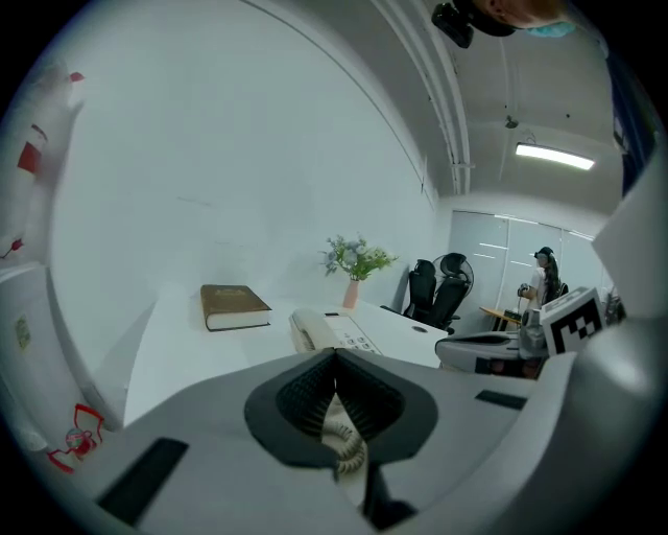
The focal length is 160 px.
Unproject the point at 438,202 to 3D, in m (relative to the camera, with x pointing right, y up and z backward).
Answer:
(2.111, 1.343, -2.635)

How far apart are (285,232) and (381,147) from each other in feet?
3.303

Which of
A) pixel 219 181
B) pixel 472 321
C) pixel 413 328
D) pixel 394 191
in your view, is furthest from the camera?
pixel 472 321

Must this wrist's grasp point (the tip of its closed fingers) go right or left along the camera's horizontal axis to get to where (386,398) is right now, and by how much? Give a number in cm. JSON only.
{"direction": "right", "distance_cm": 1.8}

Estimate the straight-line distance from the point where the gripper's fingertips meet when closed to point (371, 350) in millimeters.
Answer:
229

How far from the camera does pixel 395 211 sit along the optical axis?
4.199 feet

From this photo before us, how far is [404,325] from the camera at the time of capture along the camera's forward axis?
603mm

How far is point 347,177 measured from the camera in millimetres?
795

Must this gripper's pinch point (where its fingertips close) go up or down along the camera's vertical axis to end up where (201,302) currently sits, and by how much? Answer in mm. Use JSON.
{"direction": "down", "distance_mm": 36}

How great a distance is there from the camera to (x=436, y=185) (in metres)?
2.364

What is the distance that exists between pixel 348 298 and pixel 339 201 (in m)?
0.502

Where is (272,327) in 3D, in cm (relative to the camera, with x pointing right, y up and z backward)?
(-15.8, -15.4, -39.5)

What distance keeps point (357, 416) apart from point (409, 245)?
1864 millimetres

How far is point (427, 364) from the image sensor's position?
0.336 meters

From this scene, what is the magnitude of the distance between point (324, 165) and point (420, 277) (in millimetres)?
1512

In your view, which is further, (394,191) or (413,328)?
(394,191)

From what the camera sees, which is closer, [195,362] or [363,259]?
[195,362]

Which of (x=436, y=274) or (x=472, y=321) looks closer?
(x=436, y=274)

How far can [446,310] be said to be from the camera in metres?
1.054

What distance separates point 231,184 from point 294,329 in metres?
0.497

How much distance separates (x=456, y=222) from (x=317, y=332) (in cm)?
338.5

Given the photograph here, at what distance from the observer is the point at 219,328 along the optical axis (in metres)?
0.305

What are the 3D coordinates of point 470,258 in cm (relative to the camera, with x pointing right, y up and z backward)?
(247.1, 20.6, -229.4)

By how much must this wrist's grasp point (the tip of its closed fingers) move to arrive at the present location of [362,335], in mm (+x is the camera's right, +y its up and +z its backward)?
(62, -96, -228)

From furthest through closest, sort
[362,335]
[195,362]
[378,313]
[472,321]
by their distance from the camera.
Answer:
[472,321] > [378,313] > [362,335] > [195,362]

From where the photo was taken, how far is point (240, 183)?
453mm

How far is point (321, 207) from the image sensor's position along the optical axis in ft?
2.364
